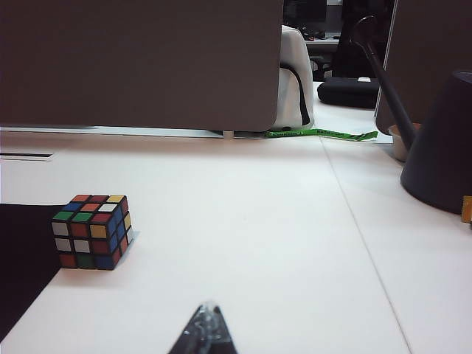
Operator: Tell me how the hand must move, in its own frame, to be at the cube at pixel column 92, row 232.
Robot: Move the gripper 14.2 centimetres to the left, 14.1 centimetres down and 19.1 centimetres forward.
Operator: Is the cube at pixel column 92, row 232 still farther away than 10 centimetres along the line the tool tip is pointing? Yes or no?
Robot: Yes.
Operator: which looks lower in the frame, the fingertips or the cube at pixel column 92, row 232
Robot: In the frame, the fingertips appear lower than the cube at pixel column 92, row 232.
